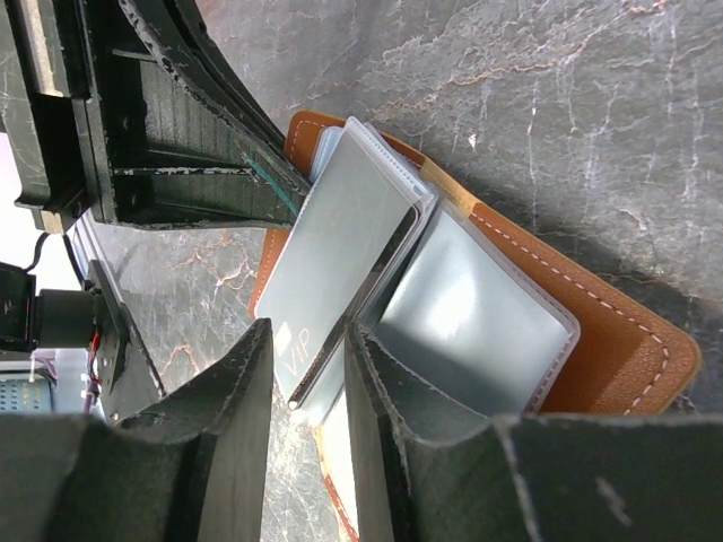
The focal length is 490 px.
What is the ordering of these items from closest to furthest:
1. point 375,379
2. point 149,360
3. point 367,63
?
point 375,379, point 367,63, point 149,360

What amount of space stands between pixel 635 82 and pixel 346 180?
0.08 metres

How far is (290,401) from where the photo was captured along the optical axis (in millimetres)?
171

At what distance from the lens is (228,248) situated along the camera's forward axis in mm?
284

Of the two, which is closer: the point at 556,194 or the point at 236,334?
the point at 556,194

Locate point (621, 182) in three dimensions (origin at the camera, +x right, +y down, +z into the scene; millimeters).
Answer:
(60, -21, 120)

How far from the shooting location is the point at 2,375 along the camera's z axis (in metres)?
0.75

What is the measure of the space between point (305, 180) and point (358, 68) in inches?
2.21

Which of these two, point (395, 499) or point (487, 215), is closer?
point (395, 499)

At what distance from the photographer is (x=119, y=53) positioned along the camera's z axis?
0.470ft

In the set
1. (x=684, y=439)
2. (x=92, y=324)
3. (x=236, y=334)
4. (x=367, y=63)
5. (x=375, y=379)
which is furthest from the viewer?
(x=92, y=324)

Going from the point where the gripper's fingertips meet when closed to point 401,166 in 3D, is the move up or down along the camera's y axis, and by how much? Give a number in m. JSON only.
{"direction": "up", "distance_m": 0.048}

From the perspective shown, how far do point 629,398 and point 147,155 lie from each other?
16.2cm

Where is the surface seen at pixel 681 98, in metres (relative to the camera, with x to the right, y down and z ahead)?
(0.069, -0.037, 0.112)

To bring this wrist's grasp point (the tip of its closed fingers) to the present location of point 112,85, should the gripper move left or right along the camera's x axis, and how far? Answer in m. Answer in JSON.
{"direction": "left", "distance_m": 0.063}

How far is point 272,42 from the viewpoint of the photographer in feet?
0.86

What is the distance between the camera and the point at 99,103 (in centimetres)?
14.5

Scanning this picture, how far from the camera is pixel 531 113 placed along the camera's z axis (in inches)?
5.48

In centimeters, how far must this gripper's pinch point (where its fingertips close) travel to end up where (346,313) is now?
1.4

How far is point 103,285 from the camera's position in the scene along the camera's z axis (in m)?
0.51

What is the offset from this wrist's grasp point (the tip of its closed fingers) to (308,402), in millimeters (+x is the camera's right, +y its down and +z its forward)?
(-2, 28, 18)

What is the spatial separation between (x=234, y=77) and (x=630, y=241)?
0.456 ft

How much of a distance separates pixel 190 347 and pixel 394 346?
0.715ft

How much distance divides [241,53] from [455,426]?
0.28 meters

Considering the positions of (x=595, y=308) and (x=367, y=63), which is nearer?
(x=595, y=308)

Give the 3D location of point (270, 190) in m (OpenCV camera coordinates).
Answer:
(-0.034, -0.030, 0.180)

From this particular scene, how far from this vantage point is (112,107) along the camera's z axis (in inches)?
5.97
